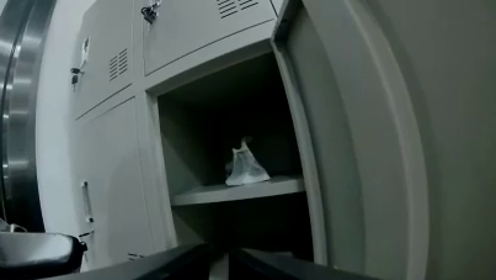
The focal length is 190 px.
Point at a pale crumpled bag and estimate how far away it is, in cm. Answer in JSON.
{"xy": [246, 167], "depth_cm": 38.1}
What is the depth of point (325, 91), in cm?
16.9
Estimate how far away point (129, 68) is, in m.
0.360
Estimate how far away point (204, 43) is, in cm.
28.8
